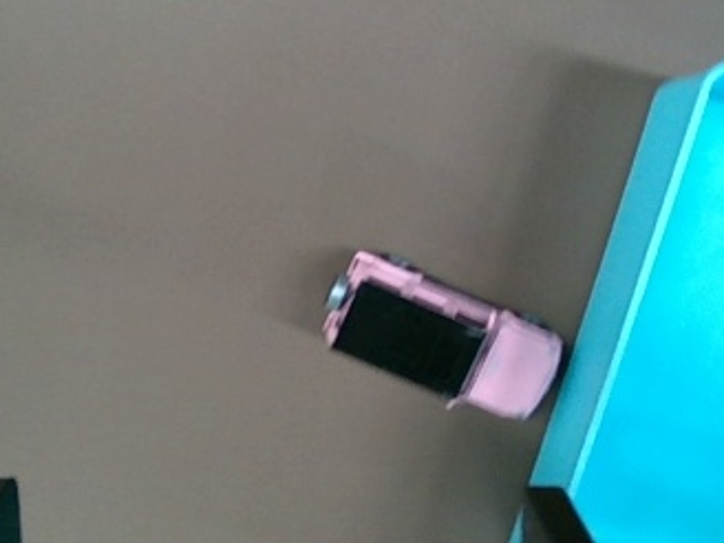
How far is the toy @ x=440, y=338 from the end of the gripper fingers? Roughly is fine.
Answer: about 28 cm
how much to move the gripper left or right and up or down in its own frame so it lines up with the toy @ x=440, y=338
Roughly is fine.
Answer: 7 cm right; 5 cm down
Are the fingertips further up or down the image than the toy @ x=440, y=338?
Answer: down
